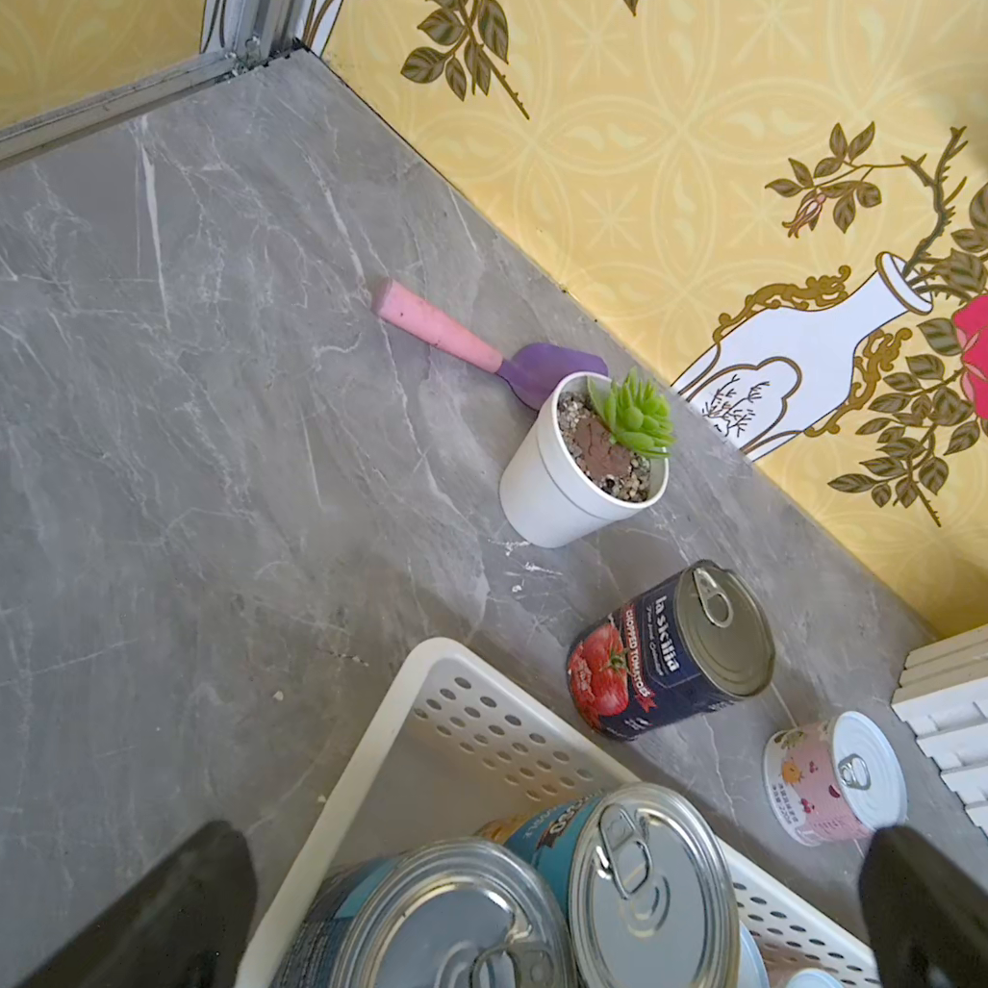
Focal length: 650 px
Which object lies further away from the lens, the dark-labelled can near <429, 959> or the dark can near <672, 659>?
The dark can.
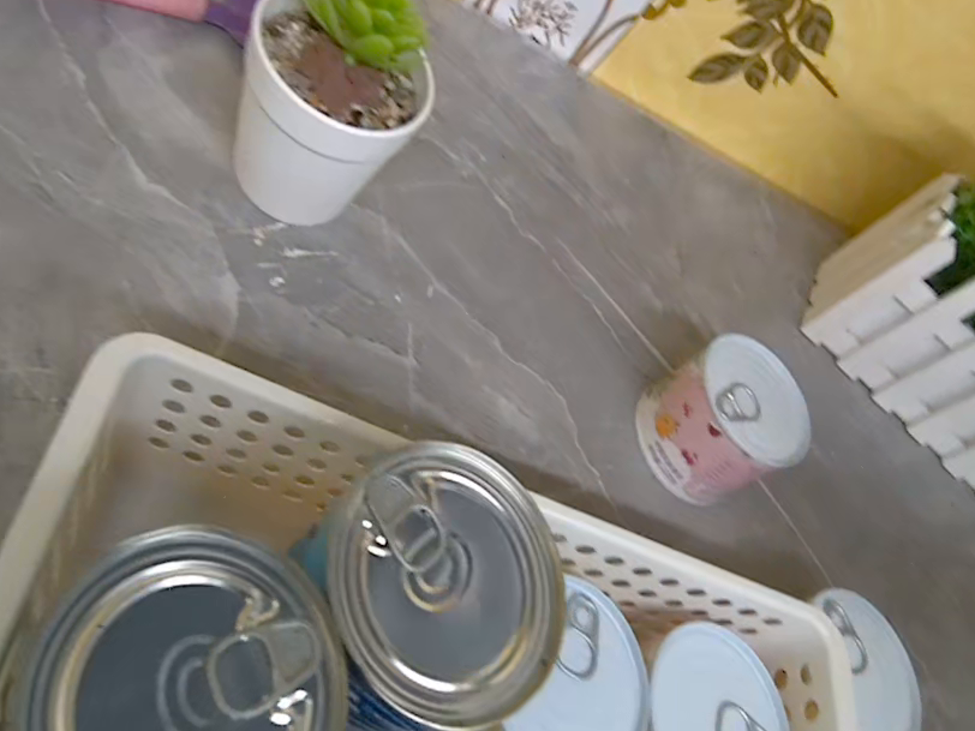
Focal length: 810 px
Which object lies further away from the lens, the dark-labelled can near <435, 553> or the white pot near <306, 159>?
The white pot.
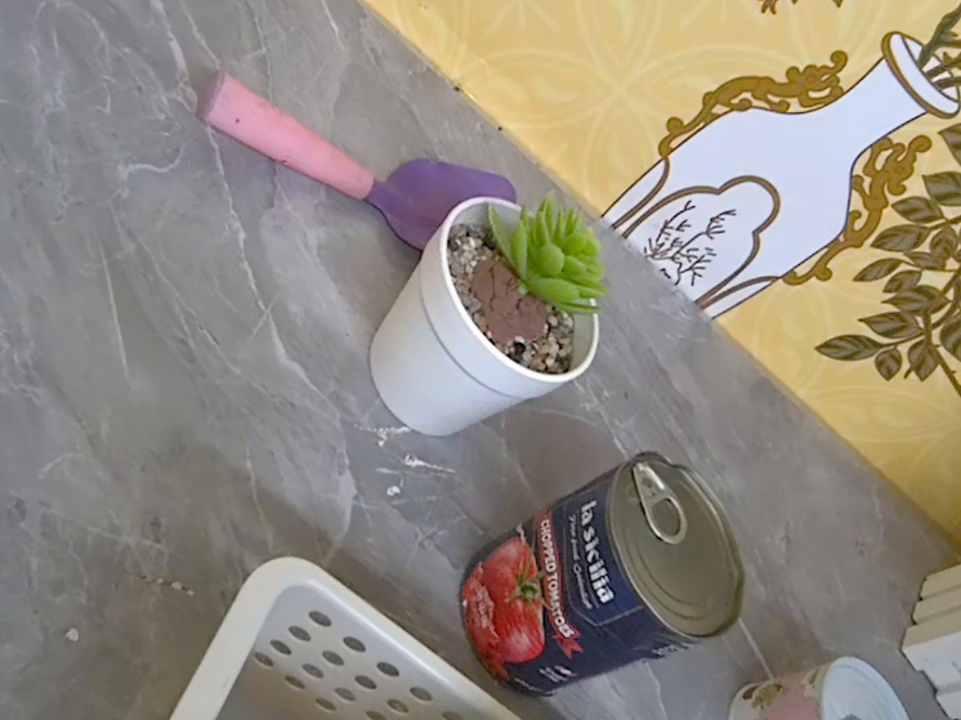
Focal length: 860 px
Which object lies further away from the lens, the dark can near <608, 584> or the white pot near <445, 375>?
The white pot.
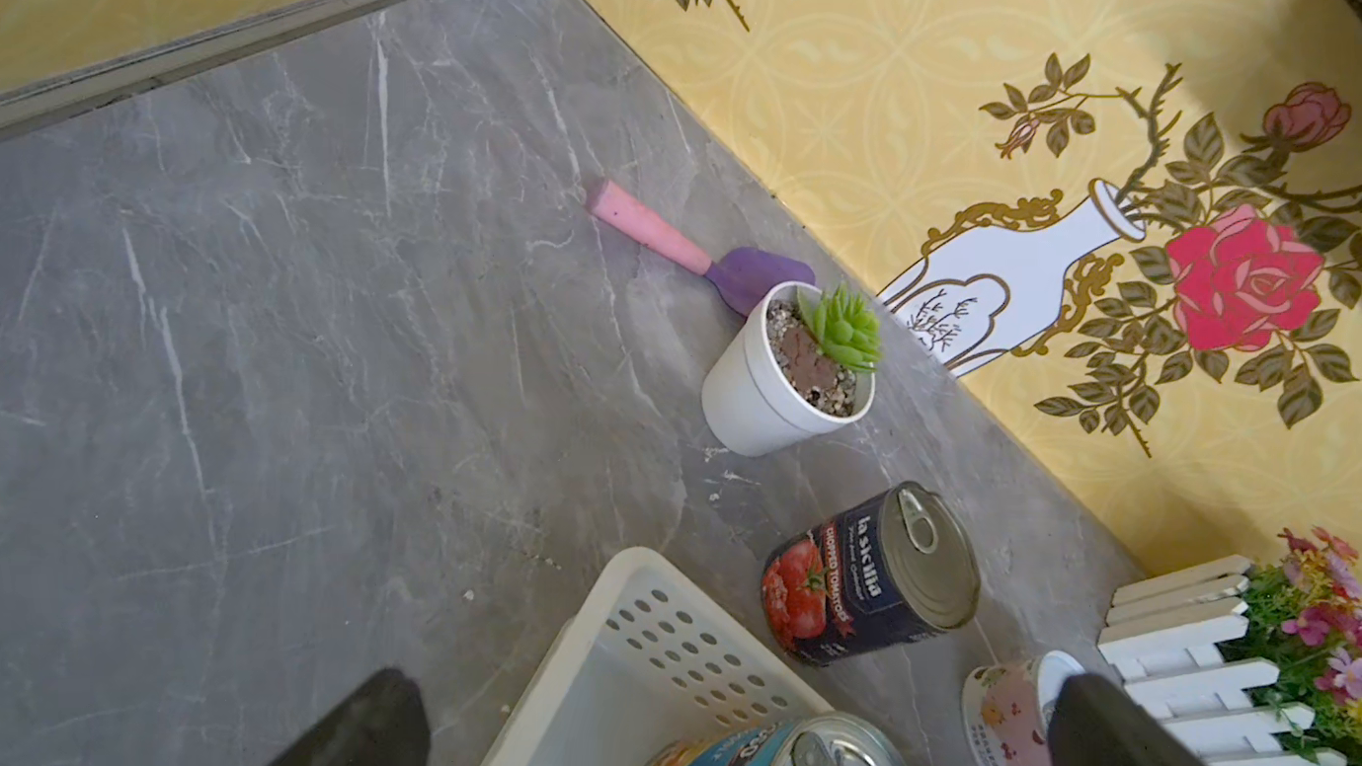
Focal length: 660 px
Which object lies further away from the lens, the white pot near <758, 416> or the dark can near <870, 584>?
The white pot.
